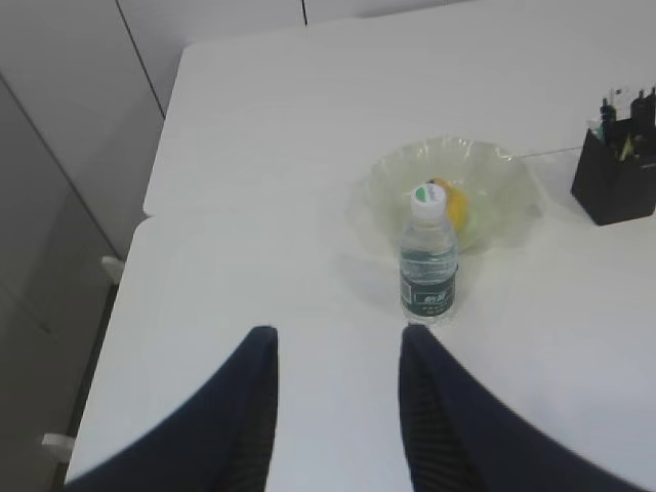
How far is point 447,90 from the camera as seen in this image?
0.903 meters

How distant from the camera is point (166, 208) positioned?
771 millimetres

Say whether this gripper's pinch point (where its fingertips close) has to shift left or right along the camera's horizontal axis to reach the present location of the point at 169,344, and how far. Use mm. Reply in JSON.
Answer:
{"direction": "left", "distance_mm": 186}

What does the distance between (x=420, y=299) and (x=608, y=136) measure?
30.6cm

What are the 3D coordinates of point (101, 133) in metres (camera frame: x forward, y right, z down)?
(1.310, -0.584, -0.247)

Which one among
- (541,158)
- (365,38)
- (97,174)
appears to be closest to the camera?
(541,158)

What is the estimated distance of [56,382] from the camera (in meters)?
1.251

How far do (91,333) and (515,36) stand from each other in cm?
130.9

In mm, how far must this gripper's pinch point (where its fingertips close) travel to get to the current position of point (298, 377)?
436

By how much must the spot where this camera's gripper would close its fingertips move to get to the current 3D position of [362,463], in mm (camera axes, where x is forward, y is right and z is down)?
(346, 29, 183)

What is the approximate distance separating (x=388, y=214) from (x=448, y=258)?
7.39 inches

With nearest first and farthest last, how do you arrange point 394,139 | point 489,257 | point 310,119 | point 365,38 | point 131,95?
point 489,257 < point 394,139 < point 310,119 < point 365,38 < point 131,95

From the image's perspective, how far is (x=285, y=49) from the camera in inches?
43.68

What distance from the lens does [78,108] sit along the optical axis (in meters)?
1.256

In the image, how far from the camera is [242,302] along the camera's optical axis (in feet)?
2.032

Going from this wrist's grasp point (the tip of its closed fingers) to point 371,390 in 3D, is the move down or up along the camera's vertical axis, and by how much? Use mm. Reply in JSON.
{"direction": "down", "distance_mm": 132}

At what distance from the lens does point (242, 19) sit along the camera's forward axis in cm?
115.0

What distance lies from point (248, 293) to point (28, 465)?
33.31 inches

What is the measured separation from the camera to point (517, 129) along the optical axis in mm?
794

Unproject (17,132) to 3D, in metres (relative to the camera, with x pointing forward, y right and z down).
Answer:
(1.219, -0.743, -0.232)

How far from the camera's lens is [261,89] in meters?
0.997

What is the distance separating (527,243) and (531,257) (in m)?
0.025

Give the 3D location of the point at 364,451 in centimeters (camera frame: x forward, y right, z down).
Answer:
(47.4, 3.4, 20.7)

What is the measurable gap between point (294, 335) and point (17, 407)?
865 millimetres

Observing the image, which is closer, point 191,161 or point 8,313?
point 191,161

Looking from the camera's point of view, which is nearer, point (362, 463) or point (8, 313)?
point (362, 463)

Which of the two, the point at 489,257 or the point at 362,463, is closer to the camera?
the point at 362,463
